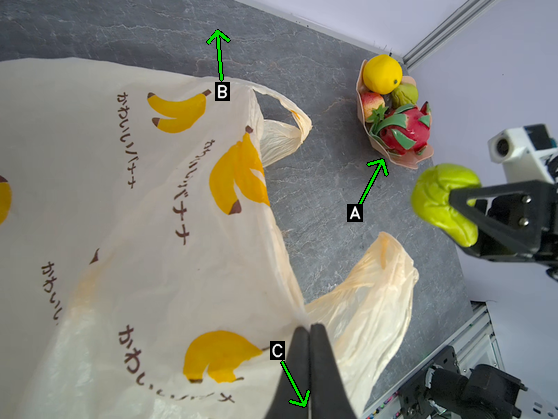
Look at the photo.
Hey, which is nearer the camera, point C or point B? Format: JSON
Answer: {"result": "point C"}
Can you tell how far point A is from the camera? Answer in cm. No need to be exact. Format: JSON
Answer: {"result_cm": 54}
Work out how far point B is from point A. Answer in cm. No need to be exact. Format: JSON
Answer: {"result_cm": 41}
